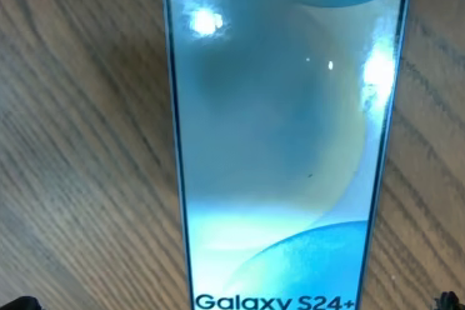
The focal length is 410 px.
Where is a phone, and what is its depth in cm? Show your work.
Position in the image: (288, 139)
Opposite edges: (174, 138), (386, 138)
Apparent size = 386 - 174 = 212 px
Real size ≈ 7.6 cm
Depth = focal length · real size / apparent size = 410 · 7.6 / 212 = 14.7 cm
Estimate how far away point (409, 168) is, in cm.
15.8
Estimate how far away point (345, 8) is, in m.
0.124
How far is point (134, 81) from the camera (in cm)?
14.6
